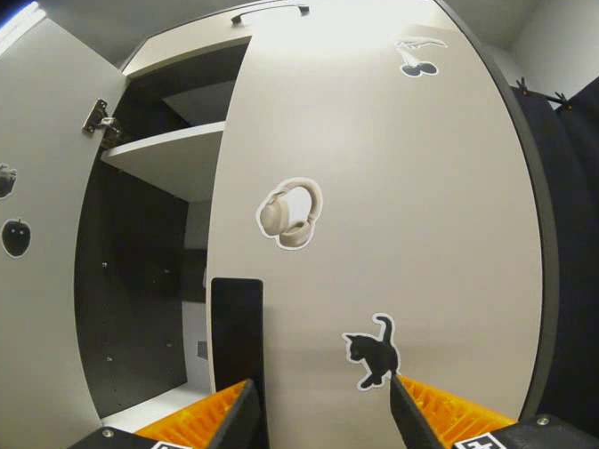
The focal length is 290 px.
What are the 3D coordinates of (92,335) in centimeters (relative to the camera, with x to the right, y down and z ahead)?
(-29.5, 16.5, 28.7)

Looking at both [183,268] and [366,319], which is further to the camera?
[183,268]

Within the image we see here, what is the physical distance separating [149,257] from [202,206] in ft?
0.59

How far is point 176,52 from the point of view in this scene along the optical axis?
318mm

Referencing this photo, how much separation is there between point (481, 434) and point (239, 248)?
19.5 centimetres

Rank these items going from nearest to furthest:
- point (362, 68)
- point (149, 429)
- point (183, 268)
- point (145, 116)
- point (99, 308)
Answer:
1. point (149, 429)
2. point (362, 68)
3. point (99, 308)
4. point (145, 116)
5. point (183, 268)

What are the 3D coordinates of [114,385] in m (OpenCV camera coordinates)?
(-0.296, 0.271, 0.299)

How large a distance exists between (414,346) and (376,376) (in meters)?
0.04

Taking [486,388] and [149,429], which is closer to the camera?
[149,429]

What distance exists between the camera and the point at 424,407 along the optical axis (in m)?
0.10

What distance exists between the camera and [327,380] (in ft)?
0.55

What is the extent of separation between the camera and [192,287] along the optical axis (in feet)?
1.78

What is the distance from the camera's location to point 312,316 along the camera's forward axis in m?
0.18

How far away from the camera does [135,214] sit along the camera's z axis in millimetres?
416

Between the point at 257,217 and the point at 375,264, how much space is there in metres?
0.09

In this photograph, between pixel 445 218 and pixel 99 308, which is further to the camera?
pixel 99 308

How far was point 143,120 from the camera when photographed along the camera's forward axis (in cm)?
39.9

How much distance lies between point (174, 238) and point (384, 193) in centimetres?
46.0

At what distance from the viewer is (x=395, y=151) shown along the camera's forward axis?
0.668ft

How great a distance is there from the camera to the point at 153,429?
0.07m

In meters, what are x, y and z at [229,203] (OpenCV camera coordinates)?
(-0.055, -0.019, 0.217)

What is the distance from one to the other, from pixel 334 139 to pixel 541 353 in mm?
263

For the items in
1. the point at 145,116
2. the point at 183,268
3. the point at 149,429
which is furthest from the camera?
the point at 183,268
